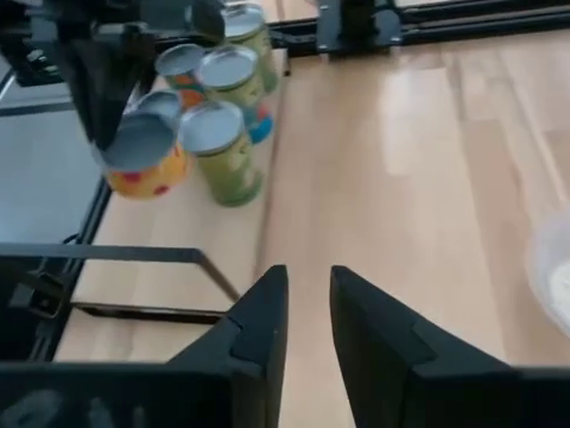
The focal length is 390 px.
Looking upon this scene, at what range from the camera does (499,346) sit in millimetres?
363

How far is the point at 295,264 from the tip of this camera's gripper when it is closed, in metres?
0.331

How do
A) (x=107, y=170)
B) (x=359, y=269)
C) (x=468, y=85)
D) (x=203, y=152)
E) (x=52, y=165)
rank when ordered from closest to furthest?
(x=107, y=170) → (x=203, y=152) → (x=359, y=269) → (x=468, y=85) → (x=52, y=165)

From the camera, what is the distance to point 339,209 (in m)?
0.465

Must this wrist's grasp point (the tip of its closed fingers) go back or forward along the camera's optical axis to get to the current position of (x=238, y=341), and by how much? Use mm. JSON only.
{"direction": "back", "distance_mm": 48}

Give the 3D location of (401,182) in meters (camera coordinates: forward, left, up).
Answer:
(0.471, -0.140, 0.038)

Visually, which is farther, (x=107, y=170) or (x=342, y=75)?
(x=342, y=75)

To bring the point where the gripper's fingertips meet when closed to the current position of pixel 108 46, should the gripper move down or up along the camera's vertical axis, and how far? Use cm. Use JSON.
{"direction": "up", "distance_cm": 12.8}

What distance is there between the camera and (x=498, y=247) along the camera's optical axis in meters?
0.411

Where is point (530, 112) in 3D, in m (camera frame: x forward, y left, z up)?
(0.494, -0.308, 0.128)

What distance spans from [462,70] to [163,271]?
0.481 m

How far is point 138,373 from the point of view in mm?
33

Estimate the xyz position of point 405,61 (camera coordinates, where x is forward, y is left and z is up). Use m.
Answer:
(0.579, -0.178, 0.226)

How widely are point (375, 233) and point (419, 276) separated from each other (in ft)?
0.218

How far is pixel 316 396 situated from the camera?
0.365m

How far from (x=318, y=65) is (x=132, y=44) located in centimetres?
39.8

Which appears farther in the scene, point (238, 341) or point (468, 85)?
point (468, 85)

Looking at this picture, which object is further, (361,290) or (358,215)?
(358,215)

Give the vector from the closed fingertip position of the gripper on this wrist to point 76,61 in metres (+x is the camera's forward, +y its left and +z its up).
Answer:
(0.149, 0.149, 0.123)

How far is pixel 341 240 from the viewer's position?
1.459ft

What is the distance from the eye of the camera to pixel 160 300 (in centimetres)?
39.2

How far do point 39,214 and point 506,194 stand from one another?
1710mm

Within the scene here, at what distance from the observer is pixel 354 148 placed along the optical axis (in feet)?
1.672

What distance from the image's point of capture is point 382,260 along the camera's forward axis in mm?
424

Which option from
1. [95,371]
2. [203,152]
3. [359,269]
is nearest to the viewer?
[95,371]

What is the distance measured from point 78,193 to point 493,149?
1598mm
